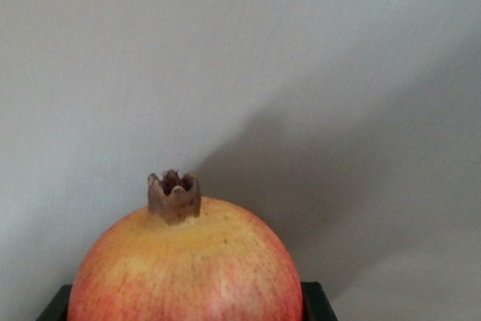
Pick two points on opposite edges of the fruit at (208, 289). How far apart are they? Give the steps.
Physical size ≈ 6.5 cm
Endpoints: (73, 289), (300, 289)
Size in the image = 300 - 73 = 227 px
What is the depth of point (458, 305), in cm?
17.6
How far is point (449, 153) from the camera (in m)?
0.168
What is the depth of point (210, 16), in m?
0.179
